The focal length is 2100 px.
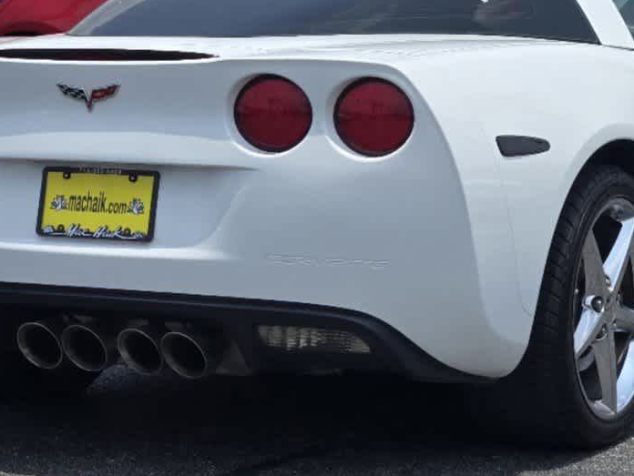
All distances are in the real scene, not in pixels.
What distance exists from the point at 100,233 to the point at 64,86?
1.20 feet

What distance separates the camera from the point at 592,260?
5.19m

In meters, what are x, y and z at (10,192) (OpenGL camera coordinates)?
(-0.74, 0.11, -5.14)

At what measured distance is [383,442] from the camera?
17.8 ft

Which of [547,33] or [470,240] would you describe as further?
[547,33]

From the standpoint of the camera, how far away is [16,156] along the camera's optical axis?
5091mm

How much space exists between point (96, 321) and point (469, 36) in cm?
122

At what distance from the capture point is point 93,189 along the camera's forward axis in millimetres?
5040

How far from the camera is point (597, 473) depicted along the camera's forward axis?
200 inches

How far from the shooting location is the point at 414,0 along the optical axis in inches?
221

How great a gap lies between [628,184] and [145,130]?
1249 mm

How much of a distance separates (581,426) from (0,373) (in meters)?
1.68

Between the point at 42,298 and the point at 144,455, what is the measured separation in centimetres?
57

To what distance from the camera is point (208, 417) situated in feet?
19.0

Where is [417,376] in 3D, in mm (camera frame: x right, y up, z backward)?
(233, -319, -4863)

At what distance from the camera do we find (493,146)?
15.8 feet

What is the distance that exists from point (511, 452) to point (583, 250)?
22.1 inches

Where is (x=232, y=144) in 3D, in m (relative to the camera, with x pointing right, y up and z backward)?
(-0.19, 0.22, -4.85)

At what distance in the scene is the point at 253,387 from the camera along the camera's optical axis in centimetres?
613
